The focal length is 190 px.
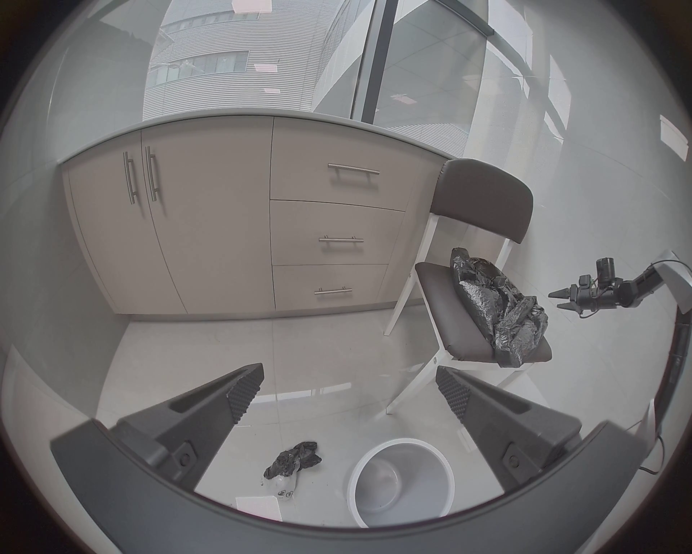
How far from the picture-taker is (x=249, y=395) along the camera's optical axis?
0.246ft

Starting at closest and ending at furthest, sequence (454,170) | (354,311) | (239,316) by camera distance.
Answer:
(454,170) → (239,316) → (354,311)

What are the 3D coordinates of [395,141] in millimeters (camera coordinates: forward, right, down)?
(466, 145, -400)

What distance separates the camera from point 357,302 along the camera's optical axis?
84.8 centimetres

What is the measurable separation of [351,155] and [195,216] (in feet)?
1.570

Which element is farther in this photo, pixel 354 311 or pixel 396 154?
pixel 354 311

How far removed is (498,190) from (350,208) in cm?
48.7

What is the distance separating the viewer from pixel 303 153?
42.9cm

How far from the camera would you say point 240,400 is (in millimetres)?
67

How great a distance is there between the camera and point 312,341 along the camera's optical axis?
779 mm

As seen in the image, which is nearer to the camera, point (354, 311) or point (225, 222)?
point (225, 222)

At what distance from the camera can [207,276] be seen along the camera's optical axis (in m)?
0.552

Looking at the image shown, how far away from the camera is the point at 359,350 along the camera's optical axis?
0.787 meters

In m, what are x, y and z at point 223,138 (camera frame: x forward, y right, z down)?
(0.343, -0.306, -0.346)

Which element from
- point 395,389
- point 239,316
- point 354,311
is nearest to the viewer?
point 395,389

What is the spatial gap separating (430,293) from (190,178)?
2.341 feet

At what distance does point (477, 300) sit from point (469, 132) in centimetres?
136.9

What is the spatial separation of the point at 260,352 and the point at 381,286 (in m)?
0.589

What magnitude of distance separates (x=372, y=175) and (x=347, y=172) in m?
0.079

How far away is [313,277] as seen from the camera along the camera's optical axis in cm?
68.9

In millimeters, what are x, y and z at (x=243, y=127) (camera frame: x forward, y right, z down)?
(343, -254, -370)

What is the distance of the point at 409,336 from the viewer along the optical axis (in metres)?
0.891
